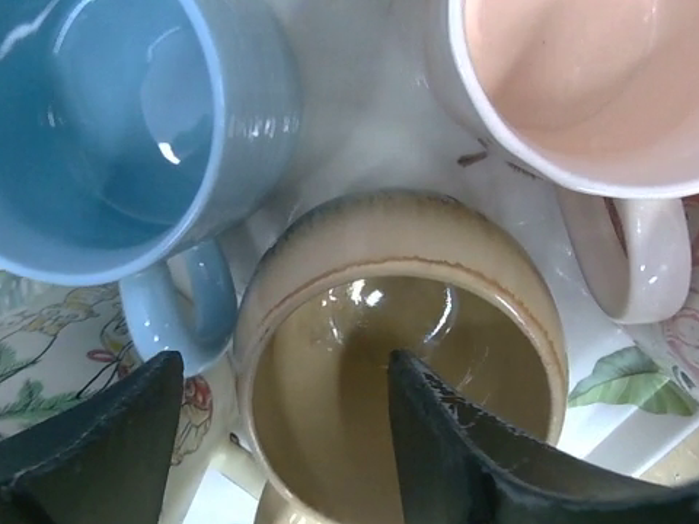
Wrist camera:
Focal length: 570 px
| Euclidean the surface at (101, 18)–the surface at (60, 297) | 103 mm. |
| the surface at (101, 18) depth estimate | 200 mm. |
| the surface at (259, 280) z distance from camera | 157 mm. |
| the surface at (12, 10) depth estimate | 161 mm. |
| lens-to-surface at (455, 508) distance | 82 mm. |
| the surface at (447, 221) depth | 155 mm. |
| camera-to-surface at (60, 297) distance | 204 mm. |
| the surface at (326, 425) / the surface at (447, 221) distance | 80 mm. |
